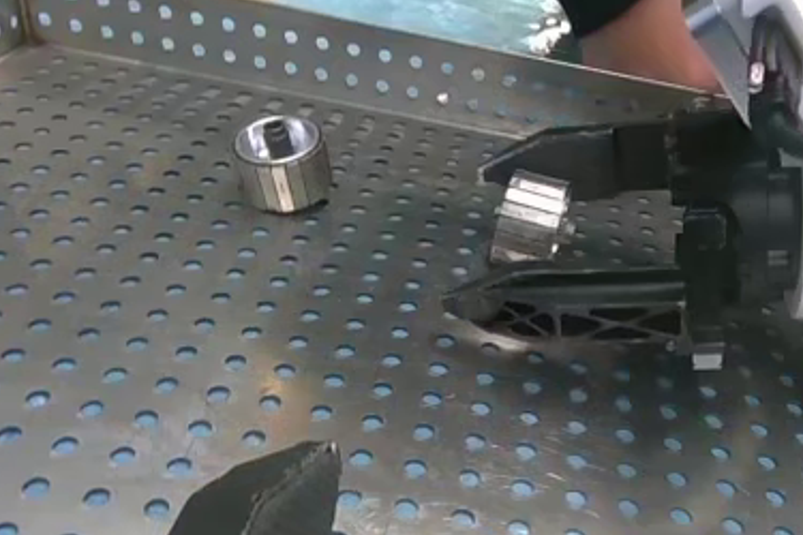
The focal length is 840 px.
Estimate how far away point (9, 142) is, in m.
0.321
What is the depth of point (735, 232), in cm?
23.8
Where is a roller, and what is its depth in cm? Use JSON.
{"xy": [536, 217], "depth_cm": 29.2}
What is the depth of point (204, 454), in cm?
21.5
